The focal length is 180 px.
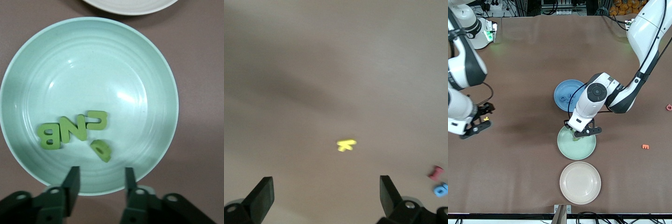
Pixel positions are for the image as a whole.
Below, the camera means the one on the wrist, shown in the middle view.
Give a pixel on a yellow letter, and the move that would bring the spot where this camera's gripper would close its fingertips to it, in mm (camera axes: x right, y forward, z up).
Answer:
[346,145], offset (30, 205, -9)

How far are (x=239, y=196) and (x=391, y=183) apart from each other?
41.9cm

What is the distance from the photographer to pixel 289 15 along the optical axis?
0.300 metres

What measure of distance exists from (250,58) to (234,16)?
0.069 meters

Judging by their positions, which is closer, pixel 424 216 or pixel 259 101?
pixel 424 216

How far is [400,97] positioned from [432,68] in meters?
0.076

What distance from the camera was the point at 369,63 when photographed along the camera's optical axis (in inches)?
12.72

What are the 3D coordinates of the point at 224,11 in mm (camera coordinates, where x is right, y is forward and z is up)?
(-185, 301, 167)

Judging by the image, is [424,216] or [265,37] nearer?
[424,216]

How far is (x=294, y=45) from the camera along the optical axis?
31.5 centimetres

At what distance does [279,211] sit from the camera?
0.431m

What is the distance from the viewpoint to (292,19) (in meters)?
0.302

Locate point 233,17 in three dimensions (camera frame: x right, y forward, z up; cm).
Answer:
(-17.1, 30.3, 15.8)

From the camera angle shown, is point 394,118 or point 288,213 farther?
point 288,213

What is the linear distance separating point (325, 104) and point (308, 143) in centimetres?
9.1

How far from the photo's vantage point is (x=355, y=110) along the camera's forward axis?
1.150 feet

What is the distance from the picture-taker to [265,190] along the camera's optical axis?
13.2 cm

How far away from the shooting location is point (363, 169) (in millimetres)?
391

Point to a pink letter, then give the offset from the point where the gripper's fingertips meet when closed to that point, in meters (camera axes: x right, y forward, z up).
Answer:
(436, 172), offset (0.227, 0.224, -0.073)
